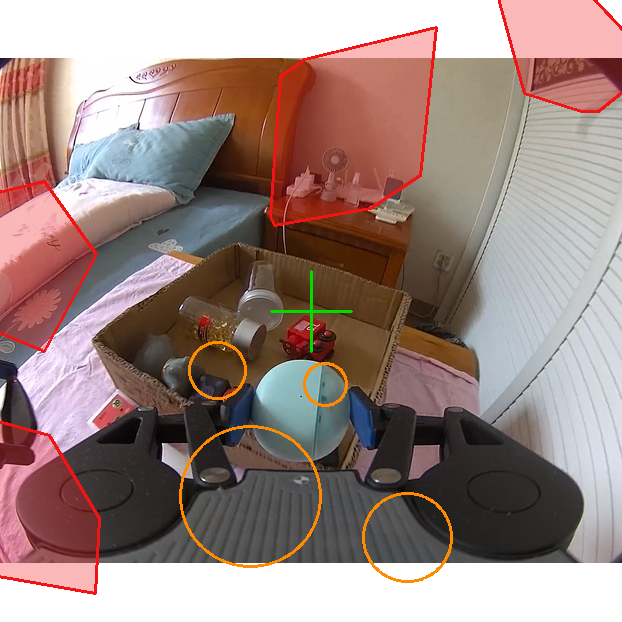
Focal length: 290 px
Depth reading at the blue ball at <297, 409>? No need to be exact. 11 centimeters
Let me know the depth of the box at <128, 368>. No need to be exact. 20 centimeters
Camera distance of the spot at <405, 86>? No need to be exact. 77 centimeters
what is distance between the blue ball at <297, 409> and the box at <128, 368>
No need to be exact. 17 centimeters
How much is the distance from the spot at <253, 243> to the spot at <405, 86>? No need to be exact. 87 centimeters
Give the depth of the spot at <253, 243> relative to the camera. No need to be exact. 95 centimeters
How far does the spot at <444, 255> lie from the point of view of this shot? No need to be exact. 114 centimeters
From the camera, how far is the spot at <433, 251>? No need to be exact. 115 centimeters
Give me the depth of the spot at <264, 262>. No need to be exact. 37 centimeters
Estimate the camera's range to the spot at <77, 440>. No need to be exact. 21 centimeters
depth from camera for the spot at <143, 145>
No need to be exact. 87 centimeters
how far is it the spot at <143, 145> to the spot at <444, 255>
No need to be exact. 135 centimeters
